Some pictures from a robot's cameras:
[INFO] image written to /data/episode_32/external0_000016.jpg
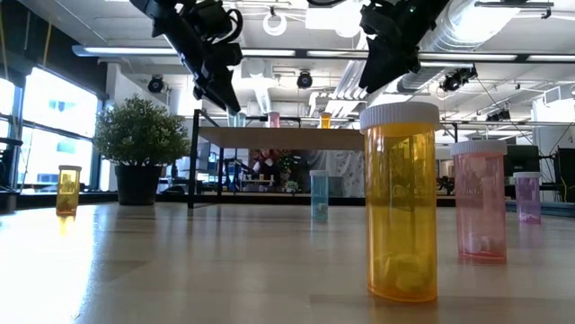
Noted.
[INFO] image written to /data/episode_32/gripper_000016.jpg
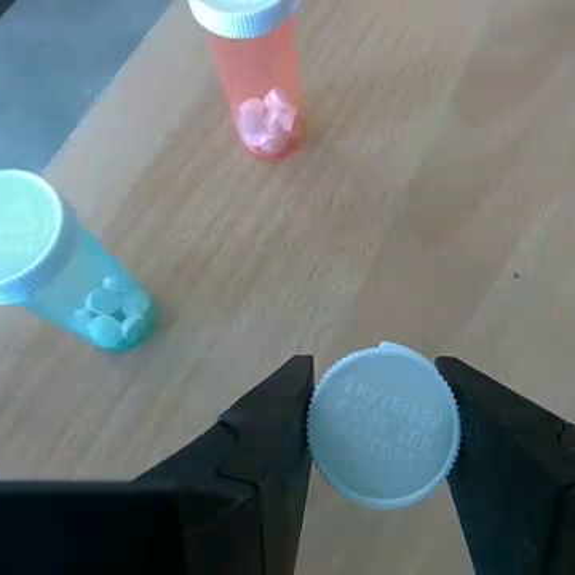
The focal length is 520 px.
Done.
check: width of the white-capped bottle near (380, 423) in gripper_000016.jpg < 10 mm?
No.
